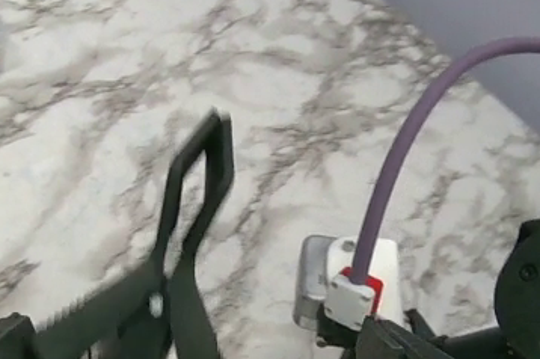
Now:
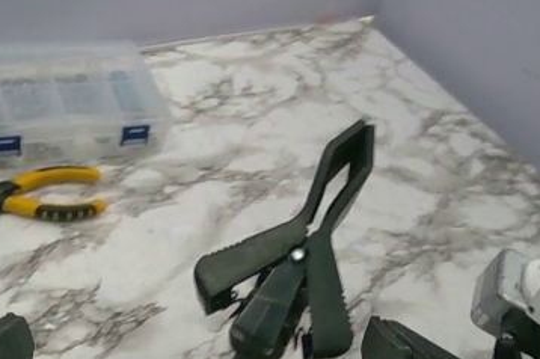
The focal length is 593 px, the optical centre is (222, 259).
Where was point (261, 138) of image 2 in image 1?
[120, 35]
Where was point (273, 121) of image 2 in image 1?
[131, 11]
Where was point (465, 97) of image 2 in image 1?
out of view
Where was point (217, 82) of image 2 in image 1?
out of view
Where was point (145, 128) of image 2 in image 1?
out of view
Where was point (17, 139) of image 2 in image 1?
out of view
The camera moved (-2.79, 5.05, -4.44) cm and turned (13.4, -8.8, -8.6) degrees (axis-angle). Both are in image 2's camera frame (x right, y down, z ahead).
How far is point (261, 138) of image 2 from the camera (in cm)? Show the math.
Same point in image 1: (120, 35)
Lens distortion: small
Corrected for the turn = (120, 35) rotated by (-13.4, 8.8, 8.6) degrees = (237, 179)
Parallax in y = 179 - 138 = 41 px
Pixels from centre = 179 - 259 = -80 px
Depth = (focal length * move down - pixels from centre * move ahead) / parallax = (593 * 5.05 - (-80) * (-4.44)) / 41 = (2994.65 - 355.2) / 41 = 2639.45 / 41 = 64.4 cm
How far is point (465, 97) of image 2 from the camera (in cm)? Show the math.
Same point in image 1: out of view, so can't triangulate
Depth: about 84.8 cm
